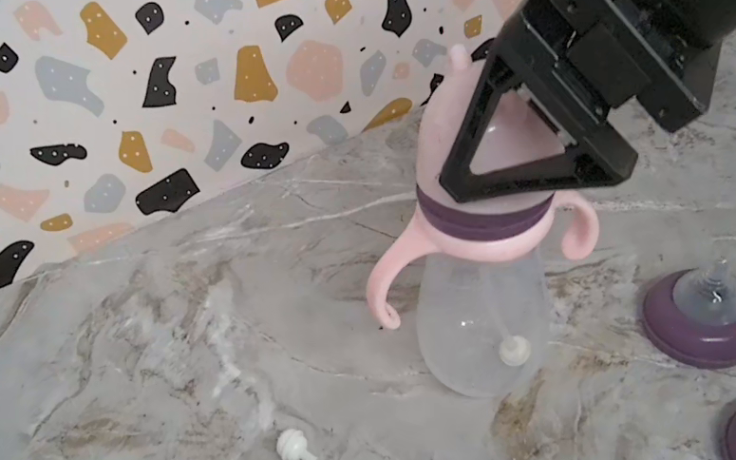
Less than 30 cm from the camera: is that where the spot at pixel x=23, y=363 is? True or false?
False.
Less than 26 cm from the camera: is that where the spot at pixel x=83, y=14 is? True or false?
False.
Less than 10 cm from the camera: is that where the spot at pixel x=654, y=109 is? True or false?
False.
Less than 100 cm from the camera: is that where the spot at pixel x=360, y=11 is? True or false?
True.
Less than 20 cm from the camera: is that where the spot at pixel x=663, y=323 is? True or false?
False.
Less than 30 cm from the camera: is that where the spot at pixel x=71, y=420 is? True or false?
False.
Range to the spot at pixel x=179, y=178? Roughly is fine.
57 cm.
